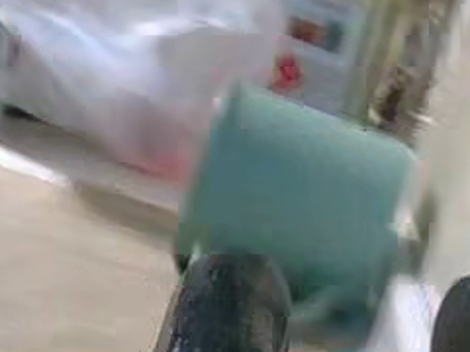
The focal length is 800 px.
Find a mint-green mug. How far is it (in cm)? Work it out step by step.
Location: (296, 186)
Opposite edges: (196, 175), (396, 248)
Span in the image = sqrt((396 - 196)^2 + (248 - 175)^2) = 213 px
Actual span ≈ 8.4 cm
Depth = focal length * actual span / span in the image = 800 * 8.4 / 213 = 31.5 cm
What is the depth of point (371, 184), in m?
0.32
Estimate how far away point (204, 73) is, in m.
0.47
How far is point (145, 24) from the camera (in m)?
0.45
